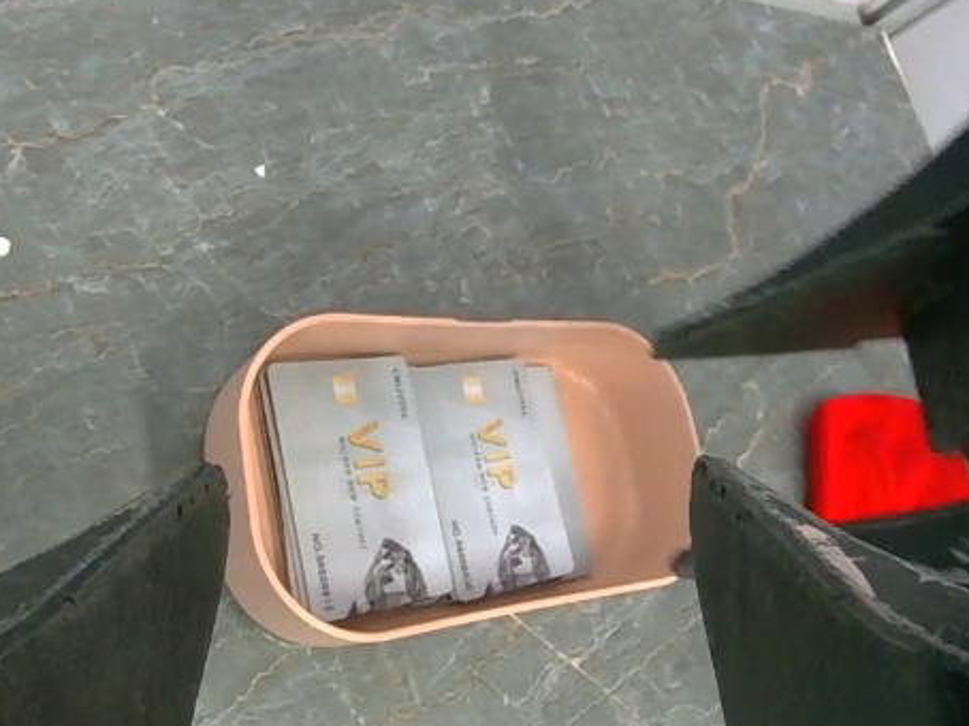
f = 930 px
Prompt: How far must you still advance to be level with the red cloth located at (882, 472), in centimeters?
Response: 18.3

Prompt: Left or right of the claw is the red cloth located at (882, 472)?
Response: right

